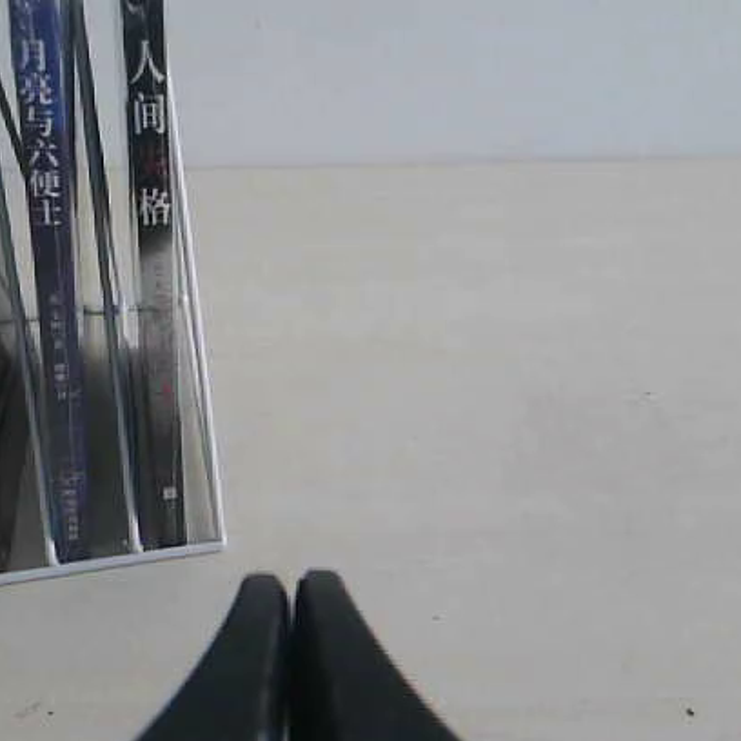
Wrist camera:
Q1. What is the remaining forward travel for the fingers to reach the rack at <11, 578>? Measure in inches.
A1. 7.8

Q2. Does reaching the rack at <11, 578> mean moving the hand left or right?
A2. left

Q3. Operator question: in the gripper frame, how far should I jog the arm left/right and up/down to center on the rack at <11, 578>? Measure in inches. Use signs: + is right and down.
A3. -4.2, 4.5

